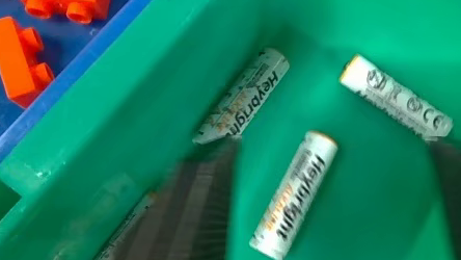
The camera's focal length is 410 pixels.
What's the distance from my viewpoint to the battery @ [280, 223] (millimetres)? 156 mm.
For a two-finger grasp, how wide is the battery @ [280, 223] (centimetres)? 1.4 cm.
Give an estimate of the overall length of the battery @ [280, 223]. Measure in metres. 0.052 m.
